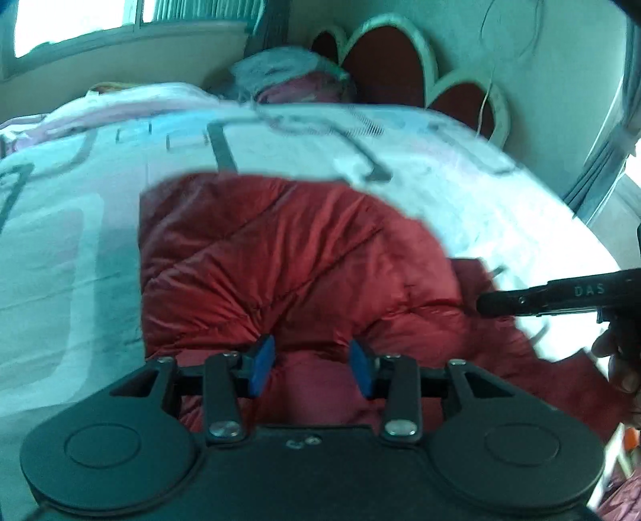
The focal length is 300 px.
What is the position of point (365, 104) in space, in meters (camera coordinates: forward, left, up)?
(1.361, -0.257, 0.870)

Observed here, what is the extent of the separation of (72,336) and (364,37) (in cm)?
173.4

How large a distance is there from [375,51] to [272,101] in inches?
24.67

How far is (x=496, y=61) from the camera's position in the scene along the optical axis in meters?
0.80

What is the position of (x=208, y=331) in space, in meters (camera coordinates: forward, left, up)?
(0.150, 0.057, -0.031)

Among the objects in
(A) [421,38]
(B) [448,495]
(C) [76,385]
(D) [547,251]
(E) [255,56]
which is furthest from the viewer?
(E) [255,56]

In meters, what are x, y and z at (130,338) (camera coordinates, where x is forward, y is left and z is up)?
(0.184, 0.134, -0.047)

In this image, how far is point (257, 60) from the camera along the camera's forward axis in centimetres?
130.4

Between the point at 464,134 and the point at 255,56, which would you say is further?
the point at 255,56

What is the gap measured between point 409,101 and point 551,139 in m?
0.68

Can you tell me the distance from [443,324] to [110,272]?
266 millimetres

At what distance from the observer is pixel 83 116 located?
453 mm

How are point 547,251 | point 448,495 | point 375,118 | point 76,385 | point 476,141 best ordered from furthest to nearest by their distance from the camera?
point 476,141 → point 375,118 → point 547,251 → point 76,385 → point 448,495

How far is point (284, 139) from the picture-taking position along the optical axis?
447 mm

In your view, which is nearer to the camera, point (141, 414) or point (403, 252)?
point (141, 414)

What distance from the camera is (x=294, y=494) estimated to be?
0.04 metres

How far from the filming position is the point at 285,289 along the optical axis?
176mm

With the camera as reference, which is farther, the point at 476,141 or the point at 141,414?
the point at 476,141

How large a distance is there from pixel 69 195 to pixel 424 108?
1.34 metres

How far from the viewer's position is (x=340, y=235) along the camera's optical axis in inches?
7.58

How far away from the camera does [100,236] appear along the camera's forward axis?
24.0 cm

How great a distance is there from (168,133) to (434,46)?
4.176 ft

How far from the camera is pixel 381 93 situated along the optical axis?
128.5 cm
